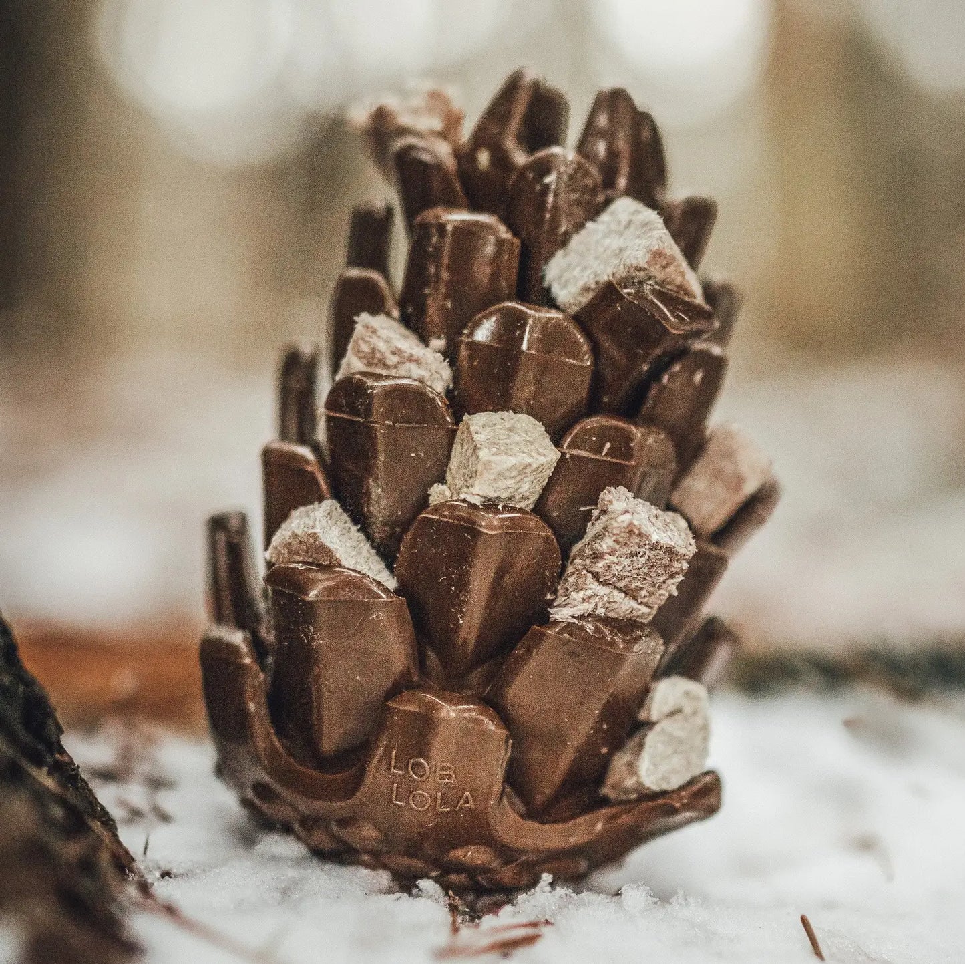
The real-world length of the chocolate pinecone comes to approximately 13cm.
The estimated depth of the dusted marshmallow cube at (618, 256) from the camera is 17cm.
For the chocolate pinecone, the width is 8cm.
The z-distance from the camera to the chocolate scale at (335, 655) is 17cm.
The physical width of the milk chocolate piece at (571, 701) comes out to 2cm.
